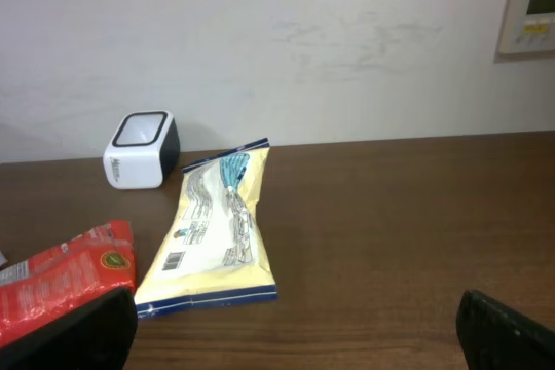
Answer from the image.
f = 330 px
The approach depth from the fingertips to the white packet at (x=210, y=270) is about one hundred seventy-nine millimetres.
Relative to my fingers, the white packet at (x=210, y=270) is on my left.
